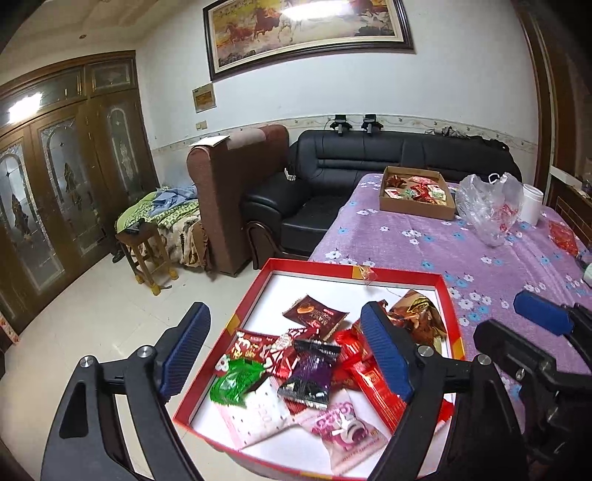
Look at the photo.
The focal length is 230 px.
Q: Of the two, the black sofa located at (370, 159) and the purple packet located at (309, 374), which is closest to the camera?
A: purple packet
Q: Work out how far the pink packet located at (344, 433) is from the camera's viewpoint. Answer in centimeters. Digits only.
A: 12.7
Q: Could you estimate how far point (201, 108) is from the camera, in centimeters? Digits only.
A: 206.9
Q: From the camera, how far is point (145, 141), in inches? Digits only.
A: 98.9
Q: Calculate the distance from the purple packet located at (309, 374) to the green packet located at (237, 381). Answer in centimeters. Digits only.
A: 6.7
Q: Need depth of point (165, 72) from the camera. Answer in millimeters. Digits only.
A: 1947
